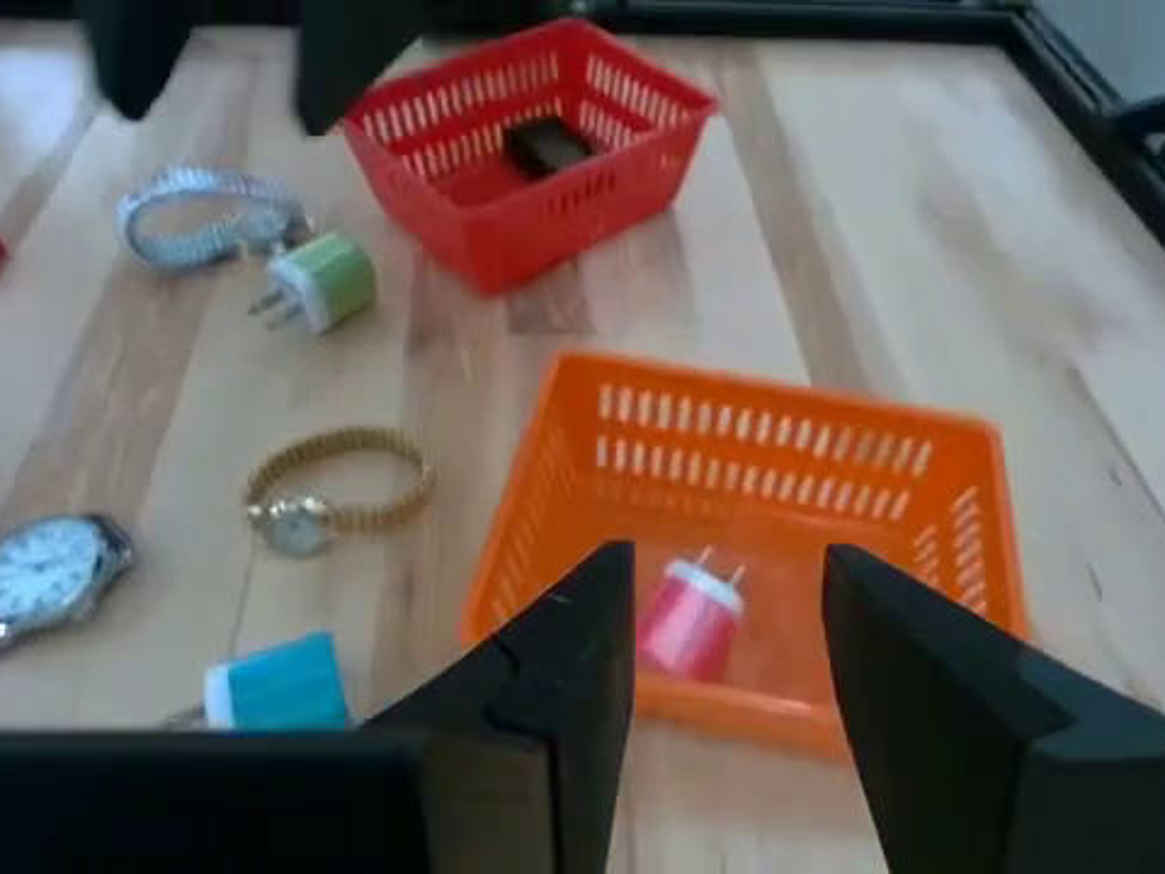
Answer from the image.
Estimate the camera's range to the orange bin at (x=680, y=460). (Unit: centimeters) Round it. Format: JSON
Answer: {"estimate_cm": 29}
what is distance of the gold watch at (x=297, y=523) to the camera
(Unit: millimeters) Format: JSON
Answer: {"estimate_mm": 273}
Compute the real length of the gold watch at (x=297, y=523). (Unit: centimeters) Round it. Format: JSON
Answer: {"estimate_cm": 6}
